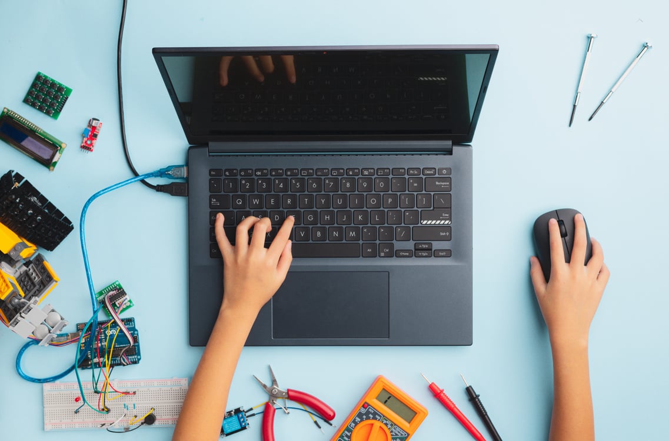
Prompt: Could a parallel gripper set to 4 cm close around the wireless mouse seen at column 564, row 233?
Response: no

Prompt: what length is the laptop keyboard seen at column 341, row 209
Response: 27.1 cm

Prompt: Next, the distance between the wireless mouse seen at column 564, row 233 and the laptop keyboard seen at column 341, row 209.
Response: 25.3 cm

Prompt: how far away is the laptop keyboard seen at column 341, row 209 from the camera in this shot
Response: 66.8 cm

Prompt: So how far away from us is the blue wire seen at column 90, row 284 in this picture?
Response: 68.4 cm

